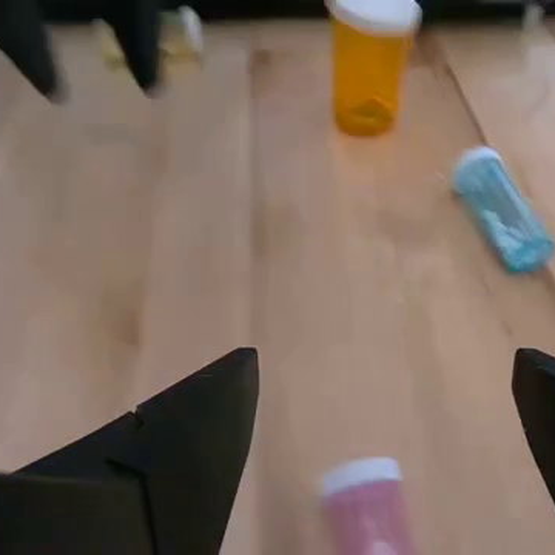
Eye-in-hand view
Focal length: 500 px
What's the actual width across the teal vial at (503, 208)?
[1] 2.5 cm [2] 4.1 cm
1
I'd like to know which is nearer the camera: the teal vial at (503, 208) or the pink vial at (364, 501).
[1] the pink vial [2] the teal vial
1
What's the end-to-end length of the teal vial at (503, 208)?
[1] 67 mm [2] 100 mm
1
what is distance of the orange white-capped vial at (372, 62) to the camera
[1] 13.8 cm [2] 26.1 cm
2
